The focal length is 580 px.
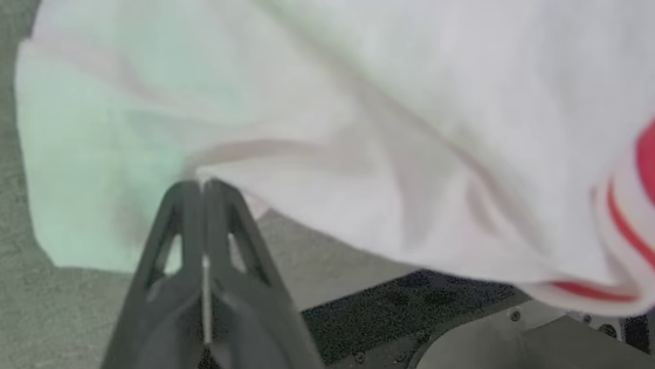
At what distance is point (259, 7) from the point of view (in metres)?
0.111

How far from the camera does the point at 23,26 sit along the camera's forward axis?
4.23 inches

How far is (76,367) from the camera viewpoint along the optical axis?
0.139 metres

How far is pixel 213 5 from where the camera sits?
0.108 metres

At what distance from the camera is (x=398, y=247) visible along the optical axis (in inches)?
5.90

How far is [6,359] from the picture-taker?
0.131 meters

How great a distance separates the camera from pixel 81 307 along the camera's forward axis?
135 millimetres

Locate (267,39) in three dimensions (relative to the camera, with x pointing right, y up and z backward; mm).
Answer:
(-12, 29, -112)

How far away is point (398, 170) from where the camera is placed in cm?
14.0

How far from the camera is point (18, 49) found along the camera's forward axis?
10.8cm
